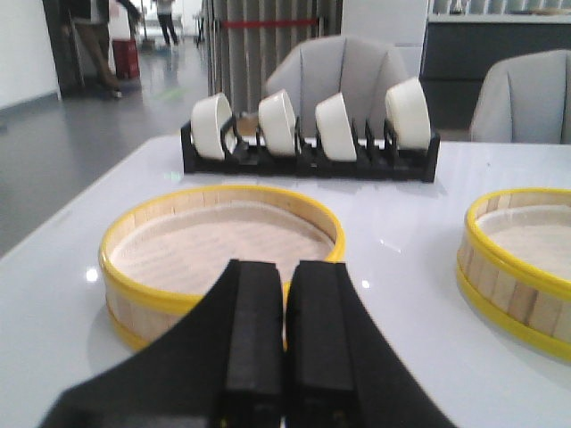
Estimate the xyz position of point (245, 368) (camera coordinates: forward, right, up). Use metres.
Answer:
(0.074, -0.007, -0.029)

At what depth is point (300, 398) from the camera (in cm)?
7.2

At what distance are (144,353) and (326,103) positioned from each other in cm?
64.9

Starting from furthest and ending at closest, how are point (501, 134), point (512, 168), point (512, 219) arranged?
1. point (501, 134)
2. point (512, 168)
3. point (512, 219)

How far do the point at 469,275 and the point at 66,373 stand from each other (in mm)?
353

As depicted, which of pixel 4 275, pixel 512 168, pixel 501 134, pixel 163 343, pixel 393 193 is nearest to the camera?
pixel 163 343

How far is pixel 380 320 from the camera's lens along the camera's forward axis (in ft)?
1.279

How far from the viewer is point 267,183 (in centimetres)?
68.4

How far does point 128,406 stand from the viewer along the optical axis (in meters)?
0.061

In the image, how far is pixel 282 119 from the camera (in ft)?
2.250

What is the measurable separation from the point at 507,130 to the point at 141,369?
1.077m

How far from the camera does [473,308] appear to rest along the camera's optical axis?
40.6cm

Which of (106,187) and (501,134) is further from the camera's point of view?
(501,134)

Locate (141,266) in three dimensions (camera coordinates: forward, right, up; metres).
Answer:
(0.417, -0.138, -0.068)

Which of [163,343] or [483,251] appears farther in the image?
[483,251]

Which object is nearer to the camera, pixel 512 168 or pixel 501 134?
pixel 512 168

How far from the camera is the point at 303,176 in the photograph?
704 mm

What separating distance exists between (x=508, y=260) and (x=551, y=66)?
2.896 ft

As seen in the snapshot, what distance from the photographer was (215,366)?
0.073m

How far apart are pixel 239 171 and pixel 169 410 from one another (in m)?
0.657

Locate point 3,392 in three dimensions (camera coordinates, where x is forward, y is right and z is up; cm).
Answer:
(31.3, -20.2, -14.2)

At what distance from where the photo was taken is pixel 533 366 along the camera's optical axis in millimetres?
342

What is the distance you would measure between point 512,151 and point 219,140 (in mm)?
565
